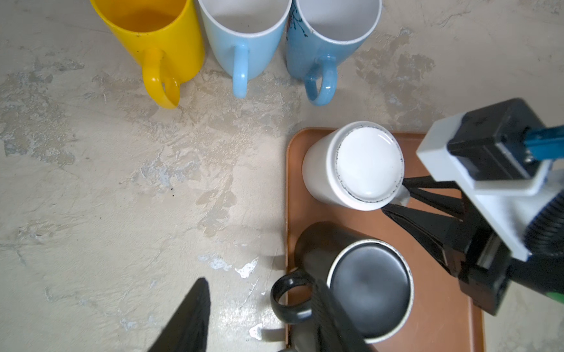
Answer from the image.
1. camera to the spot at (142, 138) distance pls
25.0 cm
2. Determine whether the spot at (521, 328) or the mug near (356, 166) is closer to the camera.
the mug near (356, 166)
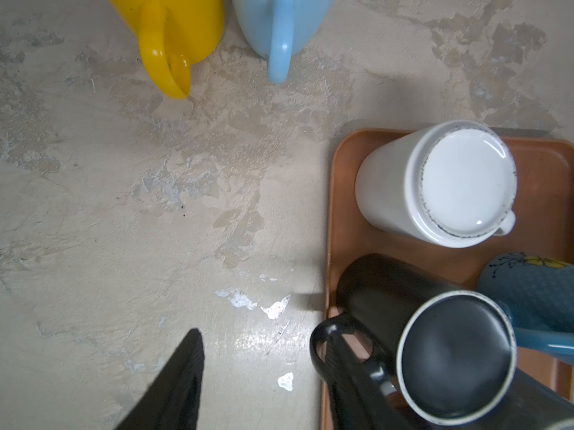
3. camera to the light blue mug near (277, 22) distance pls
13.5 cm
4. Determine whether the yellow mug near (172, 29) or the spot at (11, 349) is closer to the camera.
the yellow mug near (172, 29)
